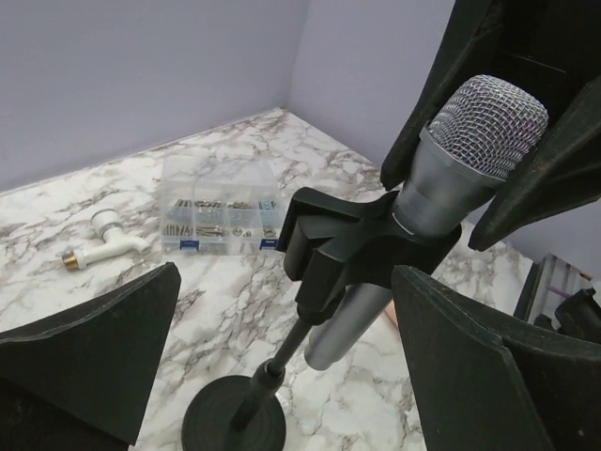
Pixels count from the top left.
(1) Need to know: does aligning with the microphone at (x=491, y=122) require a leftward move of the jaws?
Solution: No
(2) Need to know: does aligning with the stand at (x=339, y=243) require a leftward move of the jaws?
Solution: No
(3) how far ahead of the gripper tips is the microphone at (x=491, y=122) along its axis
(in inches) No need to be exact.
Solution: Close to 2 in.
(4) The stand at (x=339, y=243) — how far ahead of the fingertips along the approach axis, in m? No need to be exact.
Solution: Roughly 0.02 m.
